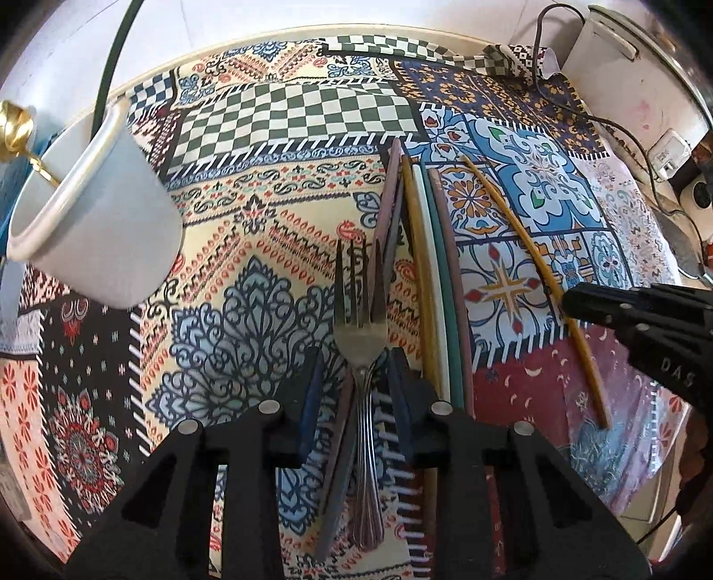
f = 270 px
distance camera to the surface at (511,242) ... 157 mm
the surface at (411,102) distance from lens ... 191 mm
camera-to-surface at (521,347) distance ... 133 mm
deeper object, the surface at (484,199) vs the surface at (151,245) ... the surface at (484,199)
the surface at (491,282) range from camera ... 146 mm
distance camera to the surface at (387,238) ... 149 mm
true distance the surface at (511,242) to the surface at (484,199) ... 36 mm
